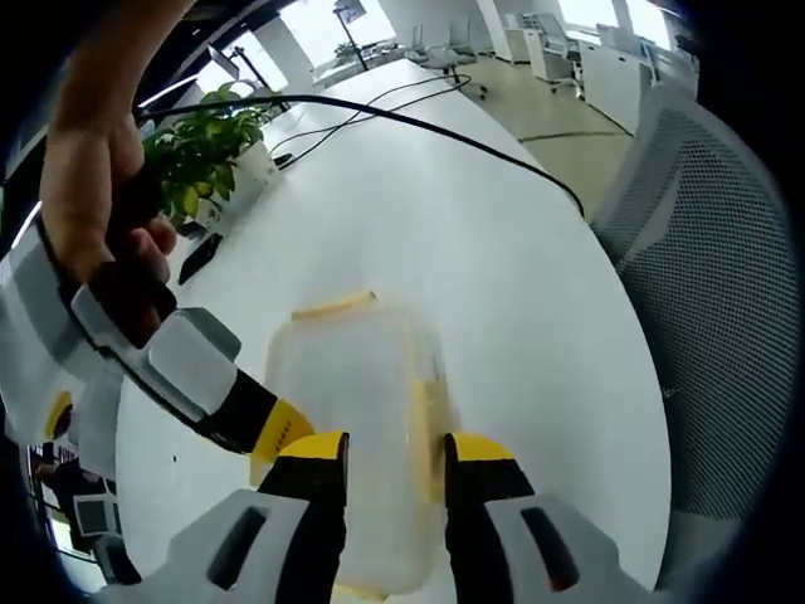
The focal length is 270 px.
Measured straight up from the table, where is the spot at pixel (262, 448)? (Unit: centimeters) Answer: 12.2
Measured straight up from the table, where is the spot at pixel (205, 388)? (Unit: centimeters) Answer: 15.0
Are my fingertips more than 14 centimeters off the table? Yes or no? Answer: no
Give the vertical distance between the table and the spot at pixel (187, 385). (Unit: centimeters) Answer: 15.6
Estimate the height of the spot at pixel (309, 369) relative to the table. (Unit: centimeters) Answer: 0.0
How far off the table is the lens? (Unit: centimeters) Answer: 19.2
